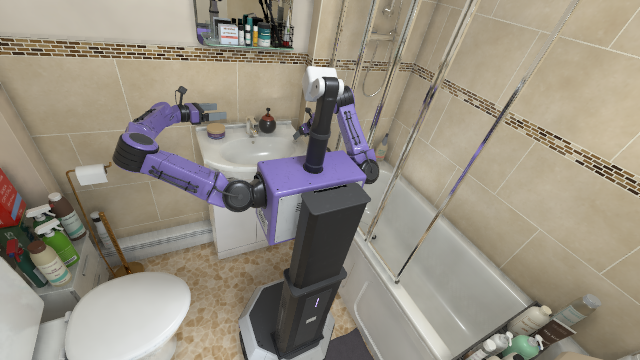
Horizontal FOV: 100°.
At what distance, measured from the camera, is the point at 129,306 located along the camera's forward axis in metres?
1.17

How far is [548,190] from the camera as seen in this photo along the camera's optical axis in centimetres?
126.3

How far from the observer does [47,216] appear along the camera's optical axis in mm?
1204

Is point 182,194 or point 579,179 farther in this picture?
point 182,194

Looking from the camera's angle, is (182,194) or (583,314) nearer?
(583,314)

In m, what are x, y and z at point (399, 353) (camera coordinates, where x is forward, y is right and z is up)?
(1.386, 0.408, -0.890)

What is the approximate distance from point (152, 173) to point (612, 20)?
1.66m

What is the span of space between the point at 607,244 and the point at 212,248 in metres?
2.16

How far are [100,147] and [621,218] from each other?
2.33 metres

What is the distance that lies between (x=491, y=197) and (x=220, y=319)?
5.640 feet

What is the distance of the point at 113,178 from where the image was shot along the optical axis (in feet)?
4.85

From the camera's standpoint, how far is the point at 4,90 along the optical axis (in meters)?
1.07

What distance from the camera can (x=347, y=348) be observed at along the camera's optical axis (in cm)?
160.8

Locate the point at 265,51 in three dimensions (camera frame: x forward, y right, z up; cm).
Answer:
(142.0, -28.7, 67.6)

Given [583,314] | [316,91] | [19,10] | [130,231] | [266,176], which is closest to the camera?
[316,91]

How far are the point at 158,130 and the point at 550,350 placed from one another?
1934mm

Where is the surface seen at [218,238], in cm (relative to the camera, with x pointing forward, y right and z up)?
(177.1, -66.6, -38.4)

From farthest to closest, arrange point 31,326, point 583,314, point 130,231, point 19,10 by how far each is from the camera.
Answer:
point 130,231 → point 583,314 → point 31,326 → point 19,10

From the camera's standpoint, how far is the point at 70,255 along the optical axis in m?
1.26

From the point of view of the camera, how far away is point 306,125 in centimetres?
141.5

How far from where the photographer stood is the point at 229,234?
1.79 meters

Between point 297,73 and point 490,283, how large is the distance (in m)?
1.63
